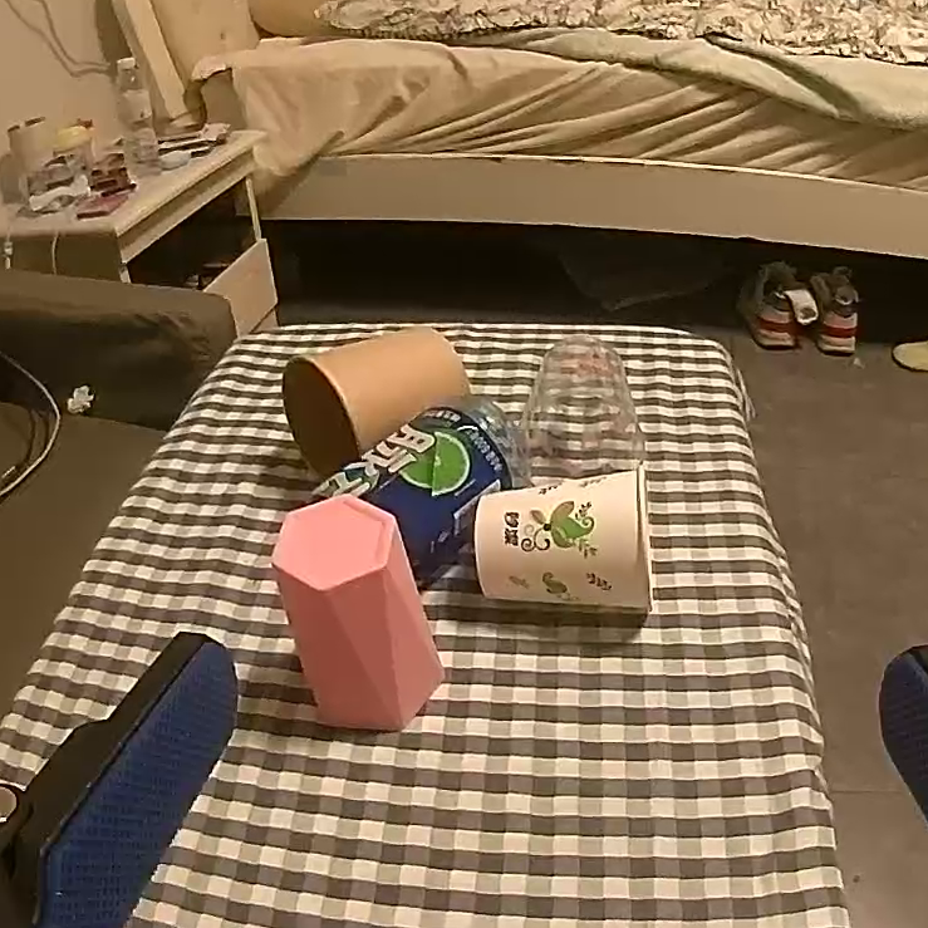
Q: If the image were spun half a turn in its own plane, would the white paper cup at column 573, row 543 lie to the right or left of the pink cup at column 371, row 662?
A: Left.
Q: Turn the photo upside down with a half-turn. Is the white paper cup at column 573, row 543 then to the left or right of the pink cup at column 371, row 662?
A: Left.
